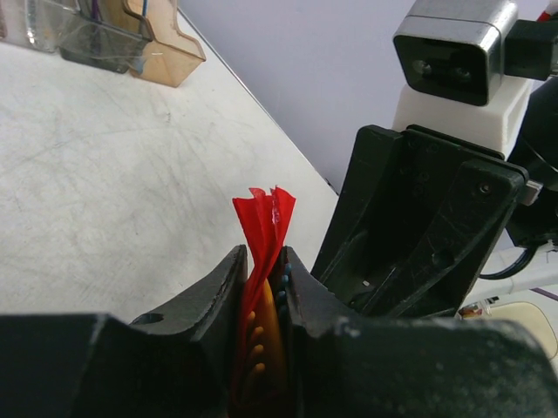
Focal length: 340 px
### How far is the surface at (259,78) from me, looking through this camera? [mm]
about 685 mm

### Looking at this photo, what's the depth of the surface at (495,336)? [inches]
about 1.2 in

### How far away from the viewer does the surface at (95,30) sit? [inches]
about 13.8 in

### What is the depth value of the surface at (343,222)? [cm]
about 17.8 cm

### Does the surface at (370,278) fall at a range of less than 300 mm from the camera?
yes

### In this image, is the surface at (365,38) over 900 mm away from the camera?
no

